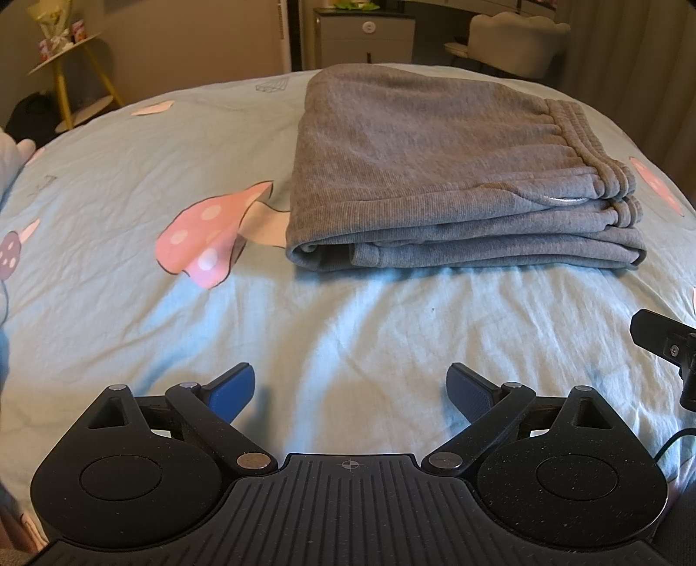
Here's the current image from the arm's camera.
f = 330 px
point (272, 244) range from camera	0.230 m
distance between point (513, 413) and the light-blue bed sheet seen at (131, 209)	0.343 m
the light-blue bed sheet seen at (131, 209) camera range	0.267 m
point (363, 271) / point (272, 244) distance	0.069 m
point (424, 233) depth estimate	0.183 m
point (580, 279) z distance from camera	0.217 m
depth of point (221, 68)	1.373 m
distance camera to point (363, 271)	0.214 m
